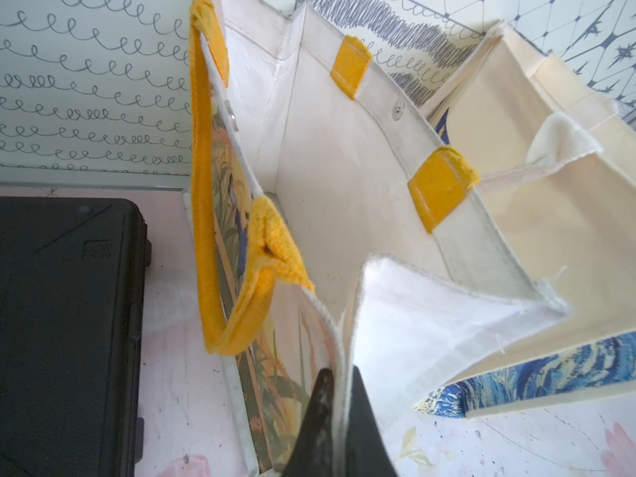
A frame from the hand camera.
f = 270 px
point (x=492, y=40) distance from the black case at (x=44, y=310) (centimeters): 43.4
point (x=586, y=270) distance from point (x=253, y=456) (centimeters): 29.9
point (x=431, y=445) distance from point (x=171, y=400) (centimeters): 28.8
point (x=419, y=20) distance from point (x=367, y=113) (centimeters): 18.2
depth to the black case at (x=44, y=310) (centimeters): 21.2
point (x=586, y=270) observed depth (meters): 0.144
